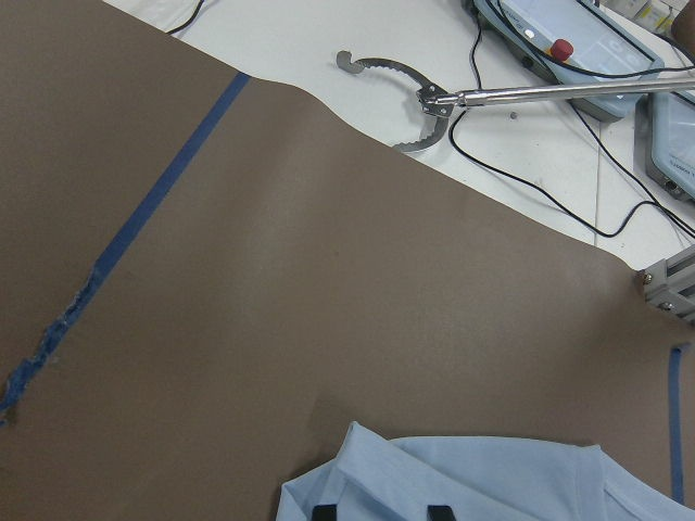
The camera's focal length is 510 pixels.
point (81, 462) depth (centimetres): 24.1
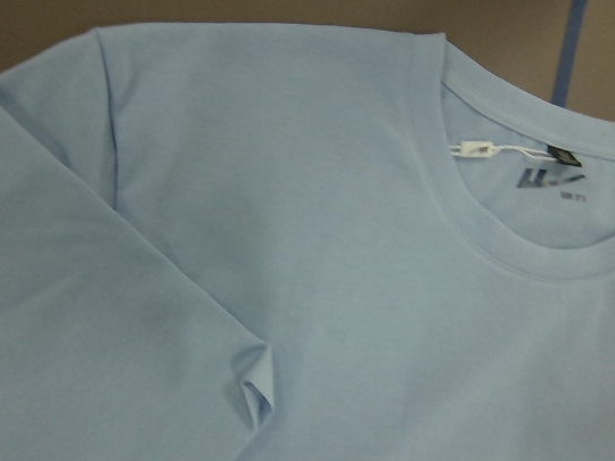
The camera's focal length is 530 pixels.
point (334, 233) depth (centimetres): 24.6
